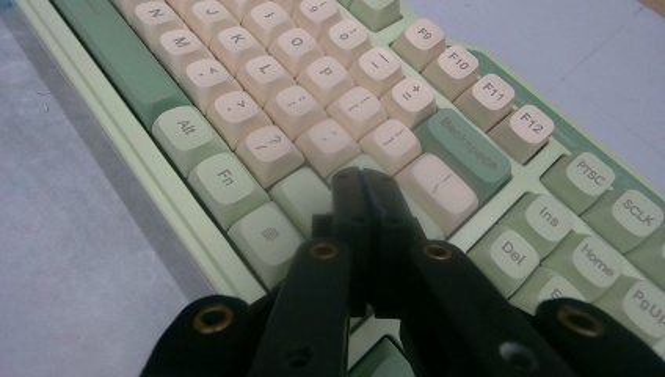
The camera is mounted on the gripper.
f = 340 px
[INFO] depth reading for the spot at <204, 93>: 12.1 centimetres
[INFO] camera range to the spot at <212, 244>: 10.5 centimetres
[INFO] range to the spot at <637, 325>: 10.3 centimetres
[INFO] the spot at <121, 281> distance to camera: 11.4 centimetres
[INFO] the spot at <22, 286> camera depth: 10.9 centimetres
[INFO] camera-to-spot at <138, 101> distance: 11.6 centimetres
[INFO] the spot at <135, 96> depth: 11.6 centimetres
